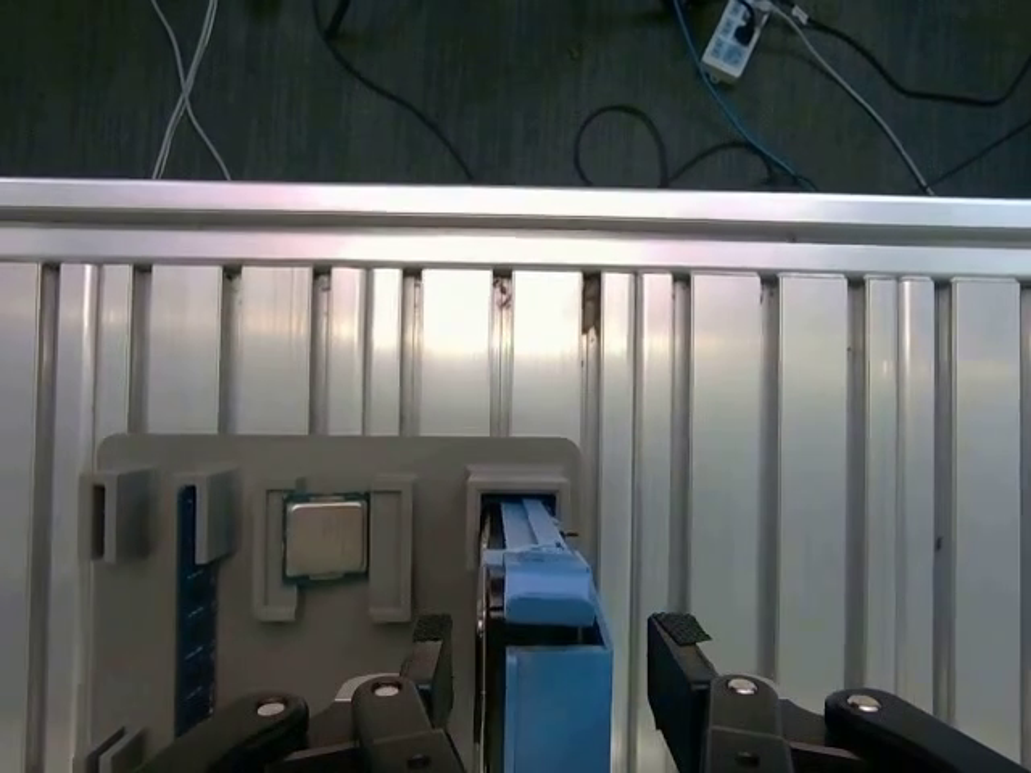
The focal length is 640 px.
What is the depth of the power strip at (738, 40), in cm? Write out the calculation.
Real span ~ 7.4 cm
Edges: (715, 30), (753, 48)
Span in the image = sqrt((753 - 715)**2 + (48 - 30)**2) = 42 px
Distance = focal length * real span / span in the image = 640 * 7.4 / 42 = 112.8 cm
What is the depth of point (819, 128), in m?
1.144
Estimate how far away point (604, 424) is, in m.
0.284
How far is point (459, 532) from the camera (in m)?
0.270
